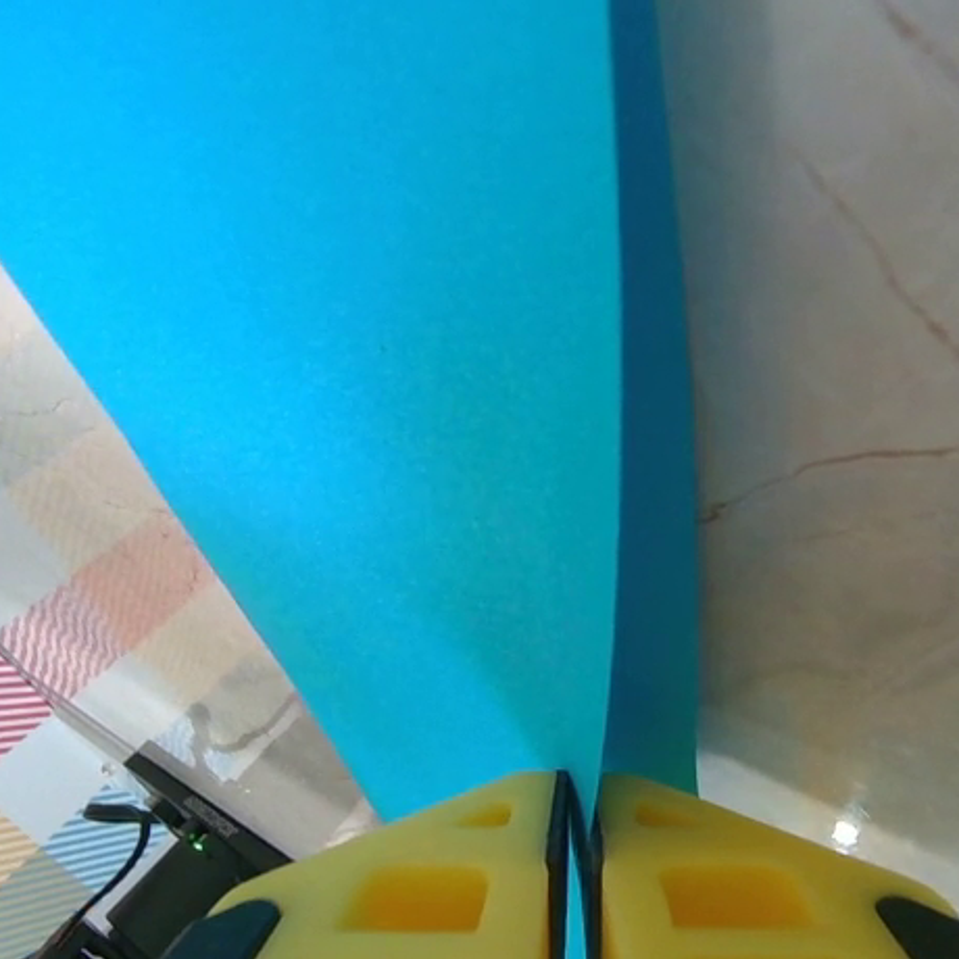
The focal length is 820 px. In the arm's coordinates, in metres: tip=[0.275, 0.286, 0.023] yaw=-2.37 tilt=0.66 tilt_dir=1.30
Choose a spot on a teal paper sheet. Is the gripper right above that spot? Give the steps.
Teal paper sheet: at (326, 238)
Spot straight below the gripper: (634, 720)
Gap right in the picture ≈ -0.030 m
Gap up in the picture ≈ 0.058 m
Picture right, in the arm's axes = (cos(yaw), sin(yaw)) = (cos(-2.37), sin(-2.37)) = (-0.717, -0.697)
Picture up, in the arm's axes = (-sin(yaw), cos(yaw)) = (0.697, -0.717)
Move = gap right × picture right + gap up × picture up = -0.030 × (-0.717, -0.697) + 0.058 × (0.697, -0.717) = (0.062, -0.021) m
New position = tip + move = (0.275, 0.286) + (0.062, -0.021) = (0.337, 0.265) m
Length of the move = √(0.062² + (-0.021)²) = 0.065 m
Lined up (within 0.02 m)? 0.065 ≥ 0.02, so no
